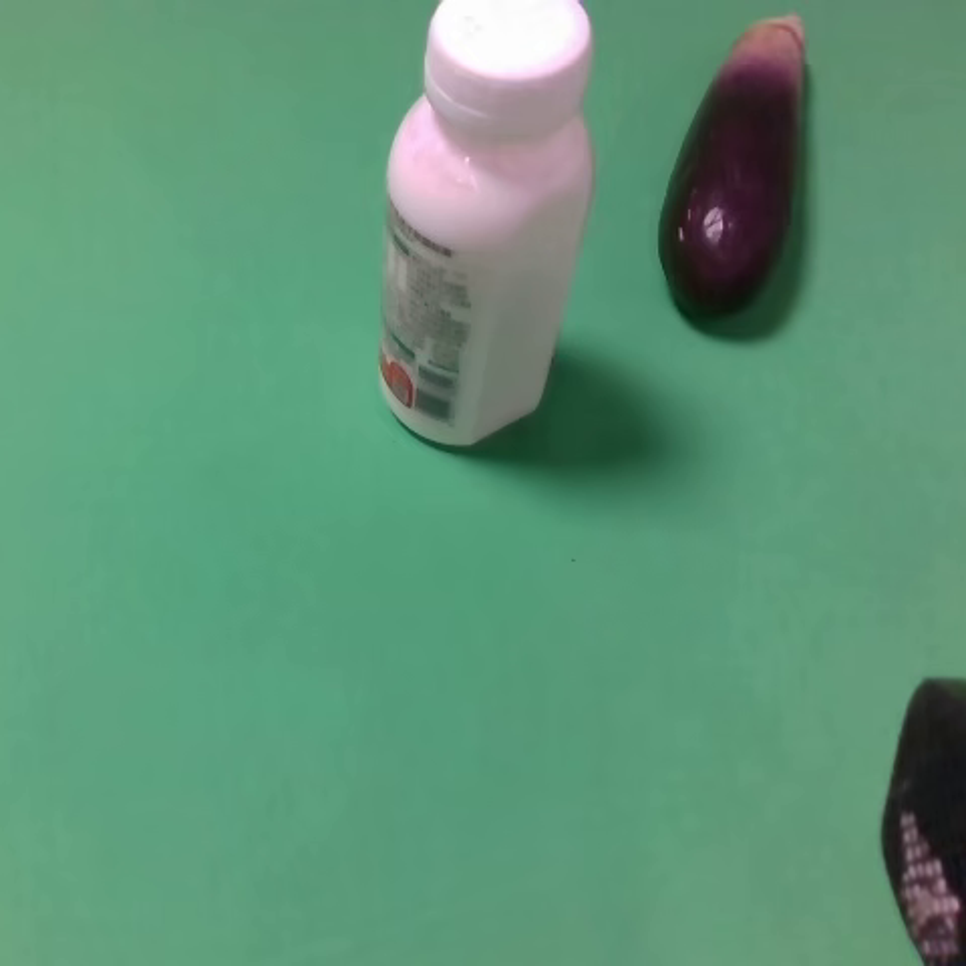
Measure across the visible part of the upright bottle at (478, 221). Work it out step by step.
Actual size ≈ 5.3 cm
Endpoints: (389, 217), (582, 226)
Size in the image = sqrt((582 - 389)^2 + (226 - 217)^2) = 193 px
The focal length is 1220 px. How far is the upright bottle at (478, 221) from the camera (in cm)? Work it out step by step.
Depth = focal length * actual size / size in the image = 1220 * 5.3 / 193 = 33.5 cm
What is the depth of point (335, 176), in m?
0.480
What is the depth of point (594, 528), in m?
0.398
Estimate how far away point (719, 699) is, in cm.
36.8
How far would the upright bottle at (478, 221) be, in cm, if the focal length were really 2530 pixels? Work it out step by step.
Depth = focal length * actual size / size in the image = 2530 * 5.3 / 193 = 69.5 cm
